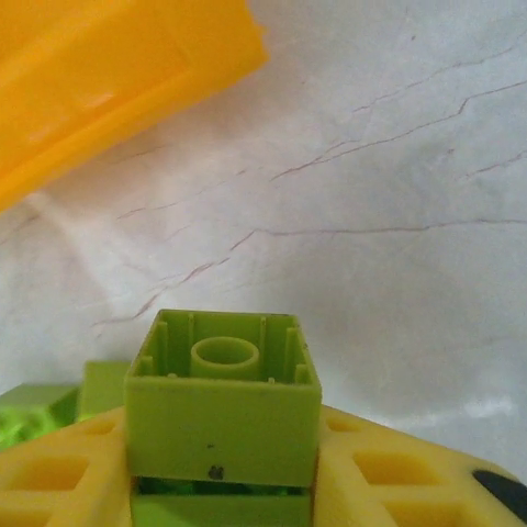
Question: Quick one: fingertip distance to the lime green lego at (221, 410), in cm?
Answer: around 2.9 centimetres

